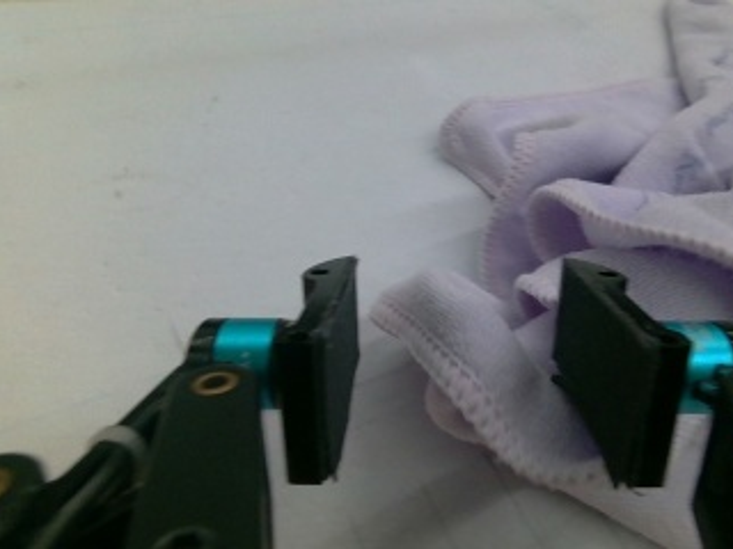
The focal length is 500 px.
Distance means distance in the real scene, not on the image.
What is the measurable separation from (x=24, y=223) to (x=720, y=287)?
0.194 metres

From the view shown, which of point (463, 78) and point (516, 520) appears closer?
point (516, 520)

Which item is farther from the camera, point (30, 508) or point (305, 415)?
point (305, 415)

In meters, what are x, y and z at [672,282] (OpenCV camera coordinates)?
(0.071, 0.002, 0.109)

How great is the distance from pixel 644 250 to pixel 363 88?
157 millimetres

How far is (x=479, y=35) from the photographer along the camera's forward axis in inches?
10.98

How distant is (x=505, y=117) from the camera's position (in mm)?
204

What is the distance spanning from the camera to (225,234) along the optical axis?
169 mm

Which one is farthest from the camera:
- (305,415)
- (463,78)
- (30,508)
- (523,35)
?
(523,35)

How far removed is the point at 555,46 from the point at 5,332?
29.3 centimetres

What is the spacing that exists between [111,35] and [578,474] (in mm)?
254

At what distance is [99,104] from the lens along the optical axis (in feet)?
0.662

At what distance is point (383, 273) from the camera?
0.543 feet

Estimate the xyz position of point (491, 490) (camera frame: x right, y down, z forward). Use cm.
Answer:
(3.3, 5.6, 12.6)

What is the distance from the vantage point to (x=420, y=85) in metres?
0.238

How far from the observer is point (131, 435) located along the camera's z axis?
0.067 metres

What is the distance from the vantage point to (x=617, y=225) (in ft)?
0.374
